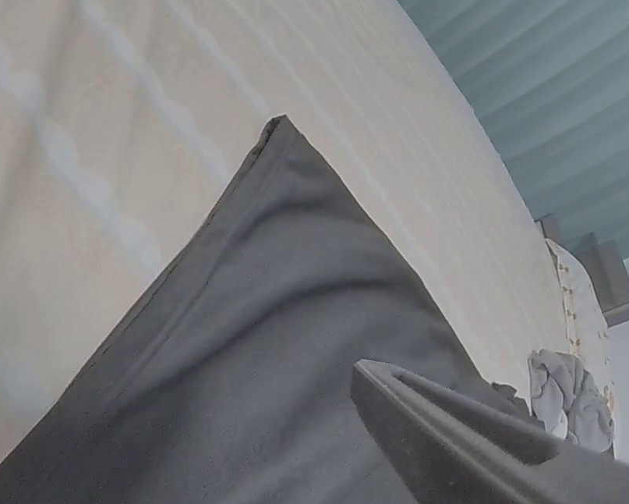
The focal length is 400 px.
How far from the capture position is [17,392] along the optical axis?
11.2cm

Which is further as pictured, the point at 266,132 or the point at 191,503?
the point at 266,132

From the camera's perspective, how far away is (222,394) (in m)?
0.177

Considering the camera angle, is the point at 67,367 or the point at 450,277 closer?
the point at 67,367

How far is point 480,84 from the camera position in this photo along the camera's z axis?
146.8 centimetres

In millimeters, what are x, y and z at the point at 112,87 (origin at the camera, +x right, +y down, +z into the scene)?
(-100, -84, 177)

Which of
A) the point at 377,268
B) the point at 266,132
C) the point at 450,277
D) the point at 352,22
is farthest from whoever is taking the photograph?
the point at 352,22

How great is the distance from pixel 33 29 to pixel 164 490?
21.9cm

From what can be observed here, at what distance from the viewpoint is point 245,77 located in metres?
0.280

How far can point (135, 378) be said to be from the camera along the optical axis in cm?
14.6

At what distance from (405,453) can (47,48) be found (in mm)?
210

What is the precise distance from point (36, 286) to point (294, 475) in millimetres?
154

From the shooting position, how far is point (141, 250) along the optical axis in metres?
0.169

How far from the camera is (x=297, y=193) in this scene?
10.48 inches

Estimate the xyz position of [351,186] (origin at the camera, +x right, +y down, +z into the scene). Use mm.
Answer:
(32, -54, 352)

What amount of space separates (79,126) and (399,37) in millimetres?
813

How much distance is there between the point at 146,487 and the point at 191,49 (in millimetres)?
249

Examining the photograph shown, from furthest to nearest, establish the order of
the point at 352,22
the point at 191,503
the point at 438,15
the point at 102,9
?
the point at 438,15 > the point at 352,22 > the point at 102,9 > the point at 191,503

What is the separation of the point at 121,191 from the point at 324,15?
1.391 ft

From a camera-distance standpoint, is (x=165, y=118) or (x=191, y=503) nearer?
(x=191, y=503)

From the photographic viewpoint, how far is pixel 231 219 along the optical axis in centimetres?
21.1

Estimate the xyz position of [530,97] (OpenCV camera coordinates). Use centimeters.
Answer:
(84.0, -52.4, 146.0)

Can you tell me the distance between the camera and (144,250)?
17.0 cm
